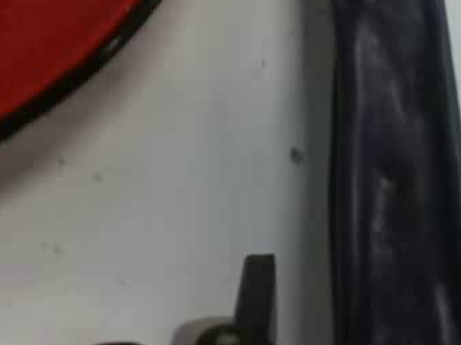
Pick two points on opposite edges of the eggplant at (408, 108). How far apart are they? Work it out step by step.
Actual size ~ 3.1 cm
Edges: (333, 112), (457, 106)
Size in pixels = sqrt((457 - 333)**2 + (112 - 106)**2) = 124 px
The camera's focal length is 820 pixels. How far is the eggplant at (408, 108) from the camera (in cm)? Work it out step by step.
Depth = focal length * actual size / size in pixels = 820 * 3.1 / 124 = 20.5 cm
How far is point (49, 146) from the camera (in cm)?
23.5
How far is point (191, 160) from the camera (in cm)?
23.4
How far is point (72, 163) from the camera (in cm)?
23.4
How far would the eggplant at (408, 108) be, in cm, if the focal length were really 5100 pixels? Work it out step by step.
Depth = focal length * actual size / size in pixels = 5100 * 3.1 / 124 = 127.5 cm
